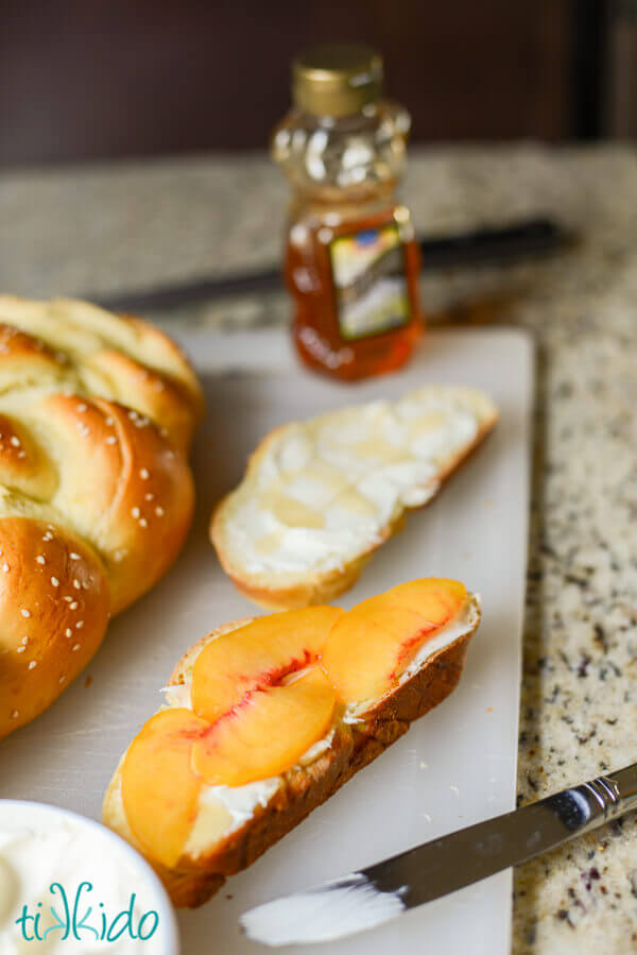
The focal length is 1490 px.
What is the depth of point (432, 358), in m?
0.721
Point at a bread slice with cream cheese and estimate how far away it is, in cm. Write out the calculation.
Position in the image: (340, 491)
Endpoints: (227, 574), (480, 391)
Span in the image = √((480 - 227)² + (574 - 391)²) = 312 px
Real span ≈ 12.5 cm
Depth = focal length × real span / span in the image = 1490 × 12.5 / 312 = 59.7 cm
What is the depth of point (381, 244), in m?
0.660
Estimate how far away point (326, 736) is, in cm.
48.3
